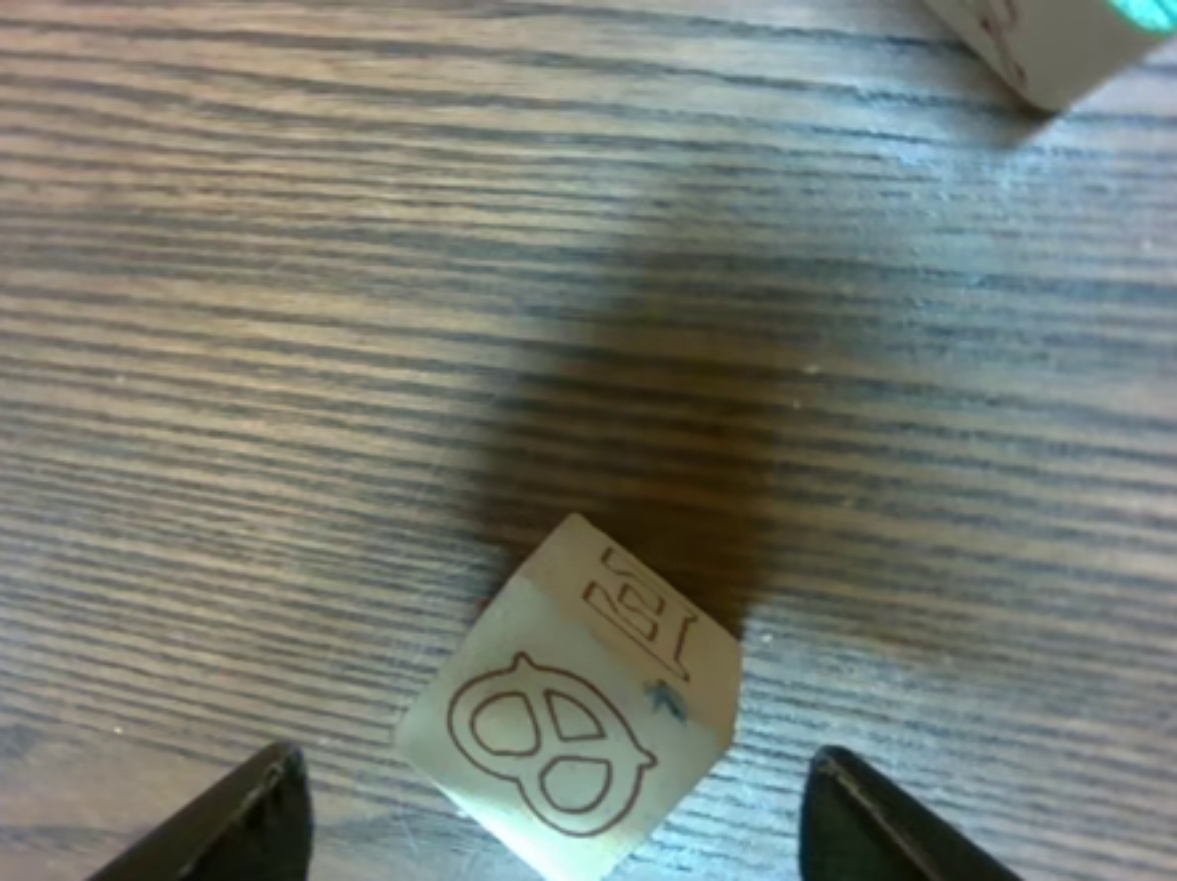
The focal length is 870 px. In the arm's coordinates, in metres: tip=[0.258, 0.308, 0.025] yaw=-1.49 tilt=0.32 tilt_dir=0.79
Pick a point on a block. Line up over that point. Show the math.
Block: pixel (568, 727)
Going straight down, the gripper lands at: (549, 792)
Offset right in the picture ≈ 0.002 m
Offset up in the picture ≈ 0.008 m
Picture right, in the arm's axes = (cos(yaw), sin(yaw)) = (cos(-1.49), sin(-1.49)) = (0.081, -0.997)
Picture up, in the arm's axes = (-sin(yaw), cos(yaw)) = (0.997, 0.081)
Move = offset right × picture right + offset up × picture up = 0.002 × (0.081, -0.997) + 0.008 × (0.997, 0.081) = (0.008, -0.001) m
New position = tip + move = (0.258, 0.308) + (0.008, -0.001) = (0.266, 0.307) m
Length of the move = √(0.008² + (-0.001)²) = 0.008 m
Lined up to begin with (within 0.02 m)? 0.008 < 0.02, so yes
